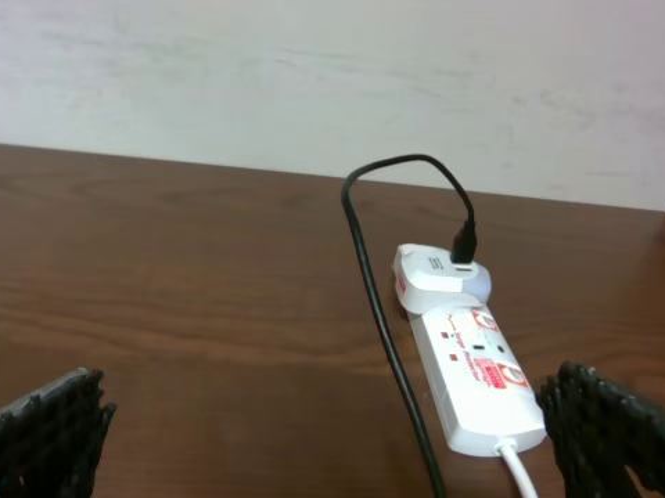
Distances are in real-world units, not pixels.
line length the spot at pixel 115,68 to the spot at pixel 511,155: 20.3 inches
lens-to-spot at pixel 65,411 distance: 3.0 inches
farther target (the spot at pixel 513,270, the spot at pixel 511,155): The spot at pixel 511,155
range to the spot at pixel 388,300: 15.3 inches
farther target (the spot at pixel 518,31, the spot at pixel 370,440): The spot at pixel 518,31
camera depth of the spot at pixel 115,68: 20.6 inches
est. distance the spot at pixel 65,411 to the spot at pixel 370,440: 8.8 inches
